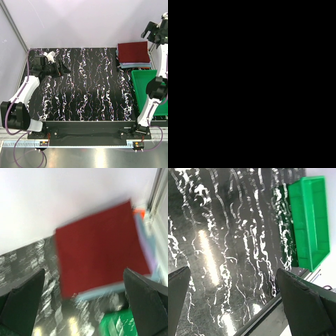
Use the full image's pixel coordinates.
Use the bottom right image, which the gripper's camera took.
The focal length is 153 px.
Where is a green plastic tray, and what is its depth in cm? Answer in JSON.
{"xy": [296, 215], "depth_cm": 59.3}
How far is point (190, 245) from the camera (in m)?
0.32
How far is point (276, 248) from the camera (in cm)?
54.4
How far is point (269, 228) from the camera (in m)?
0.51
